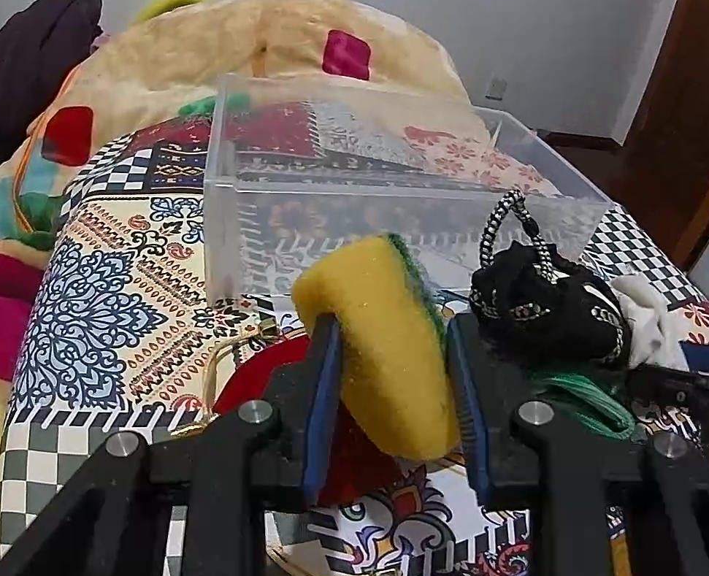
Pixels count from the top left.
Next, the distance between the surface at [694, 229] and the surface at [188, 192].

139.8 cm.

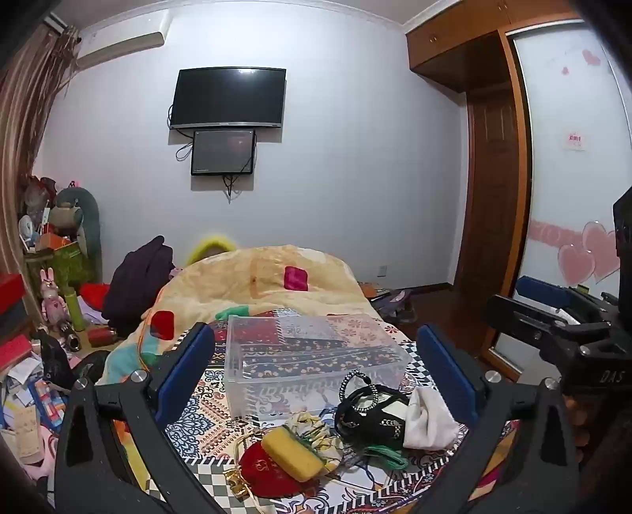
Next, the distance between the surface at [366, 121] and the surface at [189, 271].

155.0 cm.

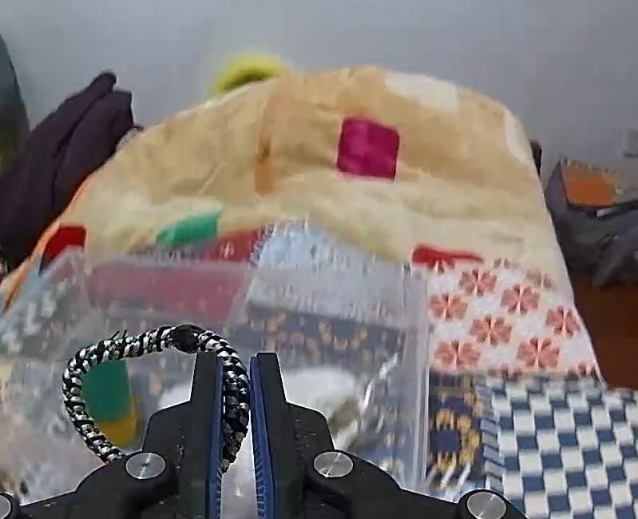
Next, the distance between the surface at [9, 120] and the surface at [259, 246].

154.2 cm.

